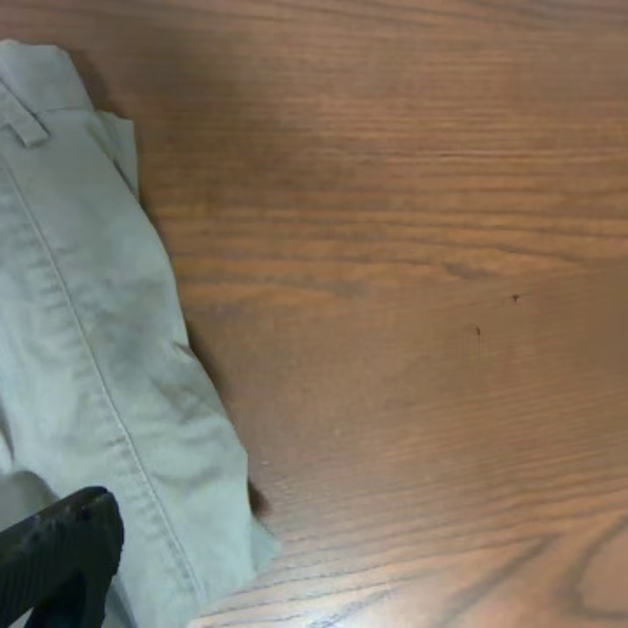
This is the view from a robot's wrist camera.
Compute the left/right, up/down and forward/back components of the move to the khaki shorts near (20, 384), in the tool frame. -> Left: 156 mm, down: 59 mm, forward: 129 mm
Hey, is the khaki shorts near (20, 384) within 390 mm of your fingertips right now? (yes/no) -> Yes
